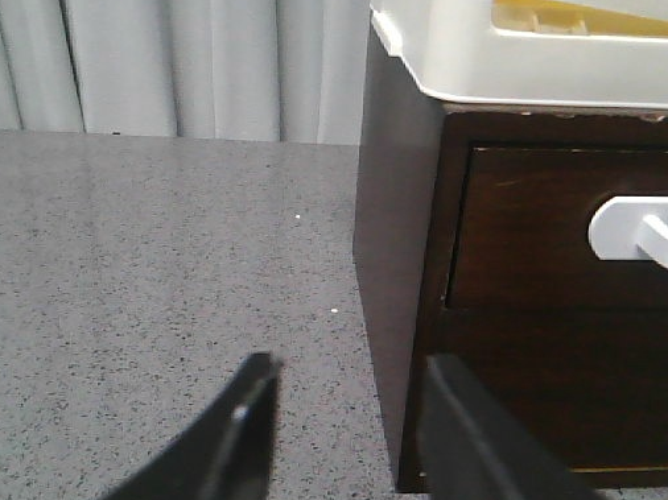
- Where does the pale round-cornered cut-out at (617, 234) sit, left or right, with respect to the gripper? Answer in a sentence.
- To grasp the pale round-cornered cut-out, the jaws have to slide right.
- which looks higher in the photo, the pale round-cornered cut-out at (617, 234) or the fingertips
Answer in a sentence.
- The pale round-cornered cut-out at (617, 234) is higher in the photo.
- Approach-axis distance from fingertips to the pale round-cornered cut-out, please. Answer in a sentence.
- The fingertips would draw even with the pale round-cornered cut-out after a forward move of 0.159 m.
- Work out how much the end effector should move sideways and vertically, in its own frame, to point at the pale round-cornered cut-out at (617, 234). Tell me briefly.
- Go 0.115 m right and 0.033 m down.
